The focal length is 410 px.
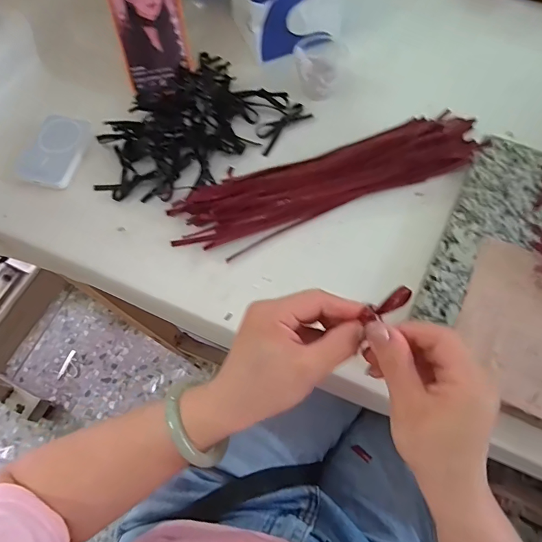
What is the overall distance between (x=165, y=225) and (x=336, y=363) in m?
0.269

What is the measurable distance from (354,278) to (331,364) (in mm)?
176

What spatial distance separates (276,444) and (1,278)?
3.638 ft

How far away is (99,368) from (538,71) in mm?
1117

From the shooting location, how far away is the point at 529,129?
477 millimetres

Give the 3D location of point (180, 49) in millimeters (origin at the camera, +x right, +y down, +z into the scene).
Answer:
(-112, -274, 505)

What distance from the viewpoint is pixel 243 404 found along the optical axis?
280mm

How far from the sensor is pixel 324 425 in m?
0.469

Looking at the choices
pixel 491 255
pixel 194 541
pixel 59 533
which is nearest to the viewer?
pixel 59 533

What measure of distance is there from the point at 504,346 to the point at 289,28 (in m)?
0.447

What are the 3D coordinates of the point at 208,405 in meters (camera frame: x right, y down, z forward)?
(-0.044, 0.094, 0.287)

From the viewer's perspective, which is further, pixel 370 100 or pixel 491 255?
pixel 370 100

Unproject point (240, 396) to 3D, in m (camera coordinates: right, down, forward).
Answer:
(-0.021, 0.085, 0.278)

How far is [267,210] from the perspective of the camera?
44.5 centimetres

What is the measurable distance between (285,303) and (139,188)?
0.277m

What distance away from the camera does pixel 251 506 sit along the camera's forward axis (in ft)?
1.343

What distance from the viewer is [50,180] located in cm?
48.1

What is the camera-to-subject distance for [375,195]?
0.458 metres

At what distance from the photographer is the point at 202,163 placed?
0.475 metres

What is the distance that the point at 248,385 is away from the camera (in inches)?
10.72

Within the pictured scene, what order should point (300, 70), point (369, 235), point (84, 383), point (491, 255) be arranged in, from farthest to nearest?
point (84, 383) → point (300, 70) → point (369, 235) → point (491, 255)

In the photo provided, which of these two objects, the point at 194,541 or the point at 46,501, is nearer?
the point at 46,501

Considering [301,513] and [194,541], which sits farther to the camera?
[301,513]
